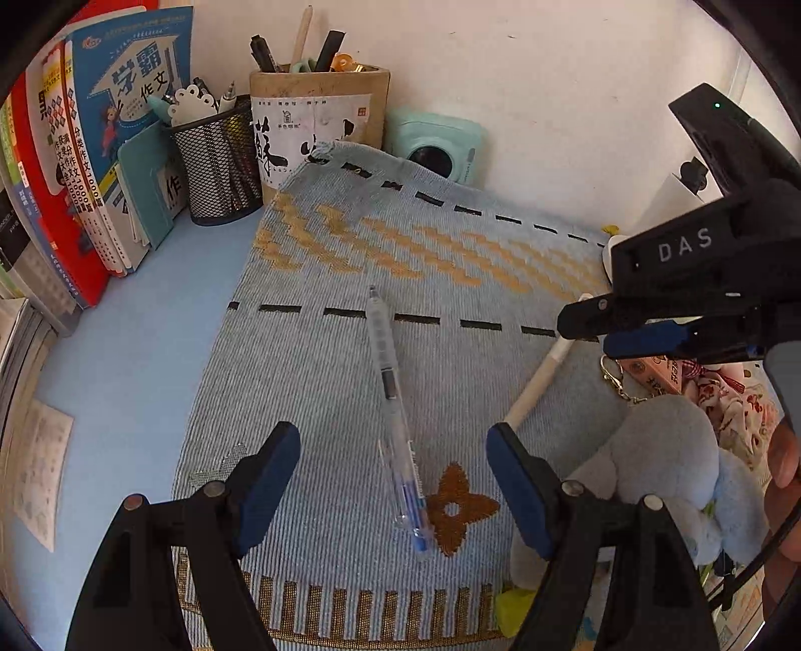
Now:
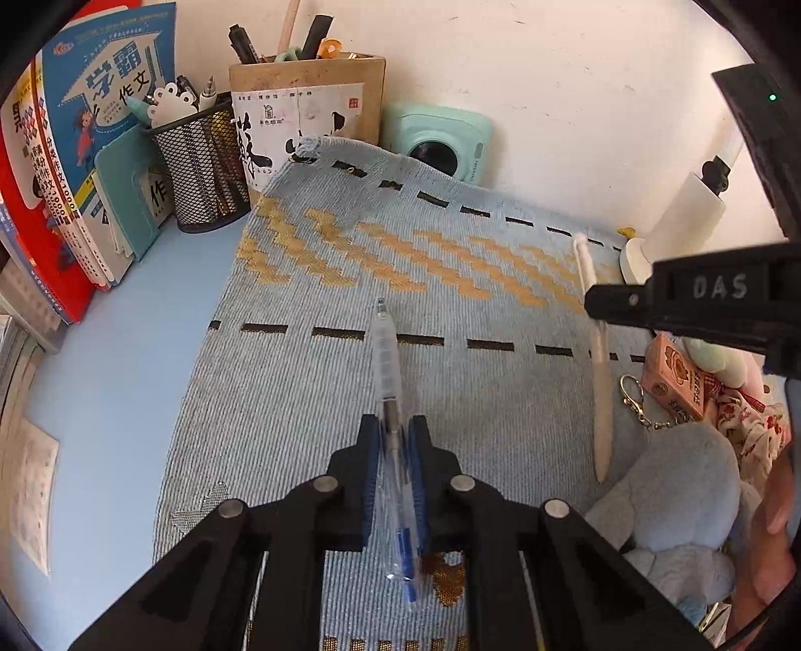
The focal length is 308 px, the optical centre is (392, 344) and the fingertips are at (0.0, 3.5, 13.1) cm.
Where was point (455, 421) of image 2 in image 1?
[451, 387]
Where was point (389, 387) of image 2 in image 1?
[385, 359]
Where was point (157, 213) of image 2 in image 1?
[171, 206]
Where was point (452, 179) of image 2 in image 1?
[447, 180]
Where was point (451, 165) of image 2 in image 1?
[446, 168]
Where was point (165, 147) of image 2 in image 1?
[185, 145]
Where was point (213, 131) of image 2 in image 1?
[227, 132]
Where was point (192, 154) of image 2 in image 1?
[211, 152]
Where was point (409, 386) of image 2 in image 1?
[409, 358]
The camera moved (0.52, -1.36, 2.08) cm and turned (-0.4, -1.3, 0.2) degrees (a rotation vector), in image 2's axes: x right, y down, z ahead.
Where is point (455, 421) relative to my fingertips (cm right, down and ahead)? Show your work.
Match in image 1: (451, 387)
Lens distortion: small
Corrected for the turn = (451, 387) rotated by (0.4, 1.3, -0.2) degrees = (458, 385)
Shift in y = 385 − 421 = -36 px
Pixels from centre = 385 − 344 = 41 px
Depth = (focal length × move down − pixels from centre × move ahead) ÷ shift = (308 × (-1.36) − 41 × 2.08) ÷ (-36) = (-418.88 − 85.28) ÷ (-36) = -504.16 ÷ (-36) = 14.0 cm
Right of the camera ≈ 3.0 cm
Down from the camera ≈ 3.6 cm
From the fingertips = (right, down, depth) − fingertips = (3.0, 3.6, 14.0) − (0.0, 3.5, 13.1) = (3.0, 0.1, 0.9) cm
Between the fingers? maybe
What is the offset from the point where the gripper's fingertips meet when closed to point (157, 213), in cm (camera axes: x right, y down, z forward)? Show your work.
Match in image 1: (171, 206)
Lens distortion: too large to triangulate
Depth ≈ 19.0 cm
Right of the camera ≈ -20.3 cm
Down from the camera ≈ -11.3 cm
From the fingertips = (right, down, depth) − fingertips = (-20.3, -11.3, 19.0) − (0.0, 3.5, 13.1) = (-20.3, -14.8, 5.9) cm
Between the fingers? no
